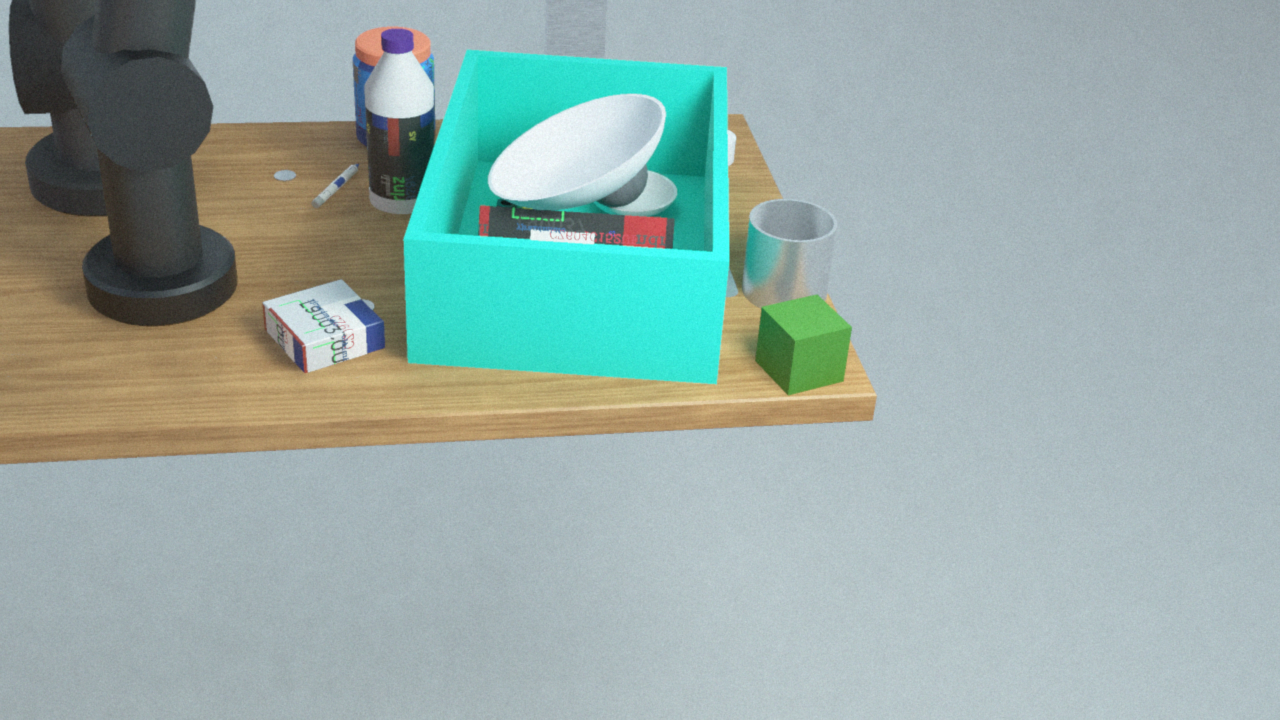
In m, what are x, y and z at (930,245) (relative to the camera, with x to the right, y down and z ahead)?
(0.619, -0.244, 3.349)

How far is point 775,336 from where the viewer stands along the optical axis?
4.297 ft

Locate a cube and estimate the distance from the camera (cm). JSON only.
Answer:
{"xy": [803, 344], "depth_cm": 128.8}

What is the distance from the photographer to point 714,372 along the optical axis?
1.314 metres

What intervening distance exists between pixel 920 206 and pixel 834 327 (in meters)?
2.261

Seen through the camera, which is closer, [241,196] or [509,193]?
[509,193]

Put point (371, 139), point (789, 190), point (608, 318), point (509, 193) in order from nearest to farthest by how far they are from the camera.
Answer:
point (608, 318)
point (509, 193)
point (371, 139)
point (789, 190)

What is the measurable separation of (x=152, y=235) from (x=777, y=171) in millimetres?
2406

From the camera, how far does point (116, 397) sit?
4.130 ft

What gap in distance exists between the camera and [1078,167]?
3.695m

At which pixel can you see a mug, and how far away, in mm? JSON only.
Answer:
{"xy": [787, 259], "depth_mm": 1385}

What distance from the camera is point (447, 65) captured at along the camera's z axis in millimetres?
3975

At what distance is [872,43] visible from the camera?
424.5 centimetres

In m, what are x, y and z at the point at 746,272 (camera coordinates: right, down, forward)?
(0.097, -0.079, 1.426)

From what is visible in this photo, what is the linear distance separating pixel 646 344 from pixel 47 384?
1.592ft

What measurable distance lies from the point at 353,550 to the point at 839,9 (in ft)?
8.432

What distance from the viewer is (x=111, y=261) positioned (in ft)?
4.469

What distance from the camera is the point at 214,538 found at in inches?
96.73

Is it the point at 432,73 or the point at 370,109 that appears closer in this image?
the point at 370,109
